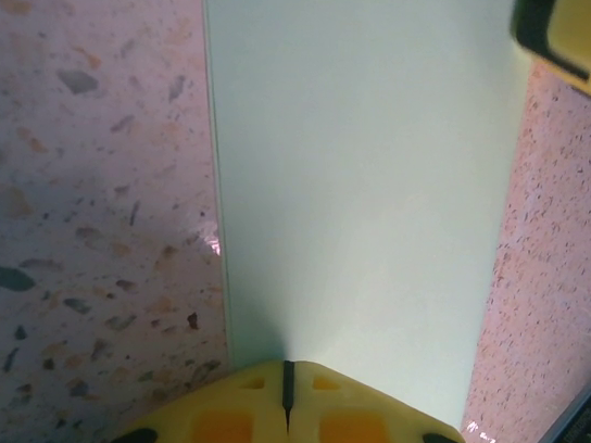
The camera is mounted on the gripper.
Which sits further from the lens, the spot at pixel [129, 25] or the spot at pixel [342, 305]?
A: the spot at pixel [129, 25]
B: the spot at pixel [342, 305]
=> B: the spot at pixel [342, 305]
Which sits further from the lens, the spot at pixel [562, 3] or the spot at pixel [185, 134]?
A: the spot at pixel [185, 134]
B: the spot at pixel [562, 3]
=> B: the spot at pixel [562, 3]
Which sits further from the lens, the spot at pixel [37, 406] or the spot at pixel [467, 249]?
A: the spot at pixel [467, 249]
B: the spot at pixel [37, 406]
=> A: the spot at pixel [467, 249]
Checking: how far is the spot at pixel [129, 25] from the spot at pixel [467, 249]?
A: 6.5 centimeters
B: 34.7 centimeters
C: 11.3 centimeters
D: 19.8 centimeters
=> C: 11.3 centimeters
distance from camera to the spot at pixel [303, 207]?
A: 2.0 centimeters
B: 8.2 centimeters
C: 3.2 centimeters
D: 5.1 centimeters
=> B: 8.2 centimeters
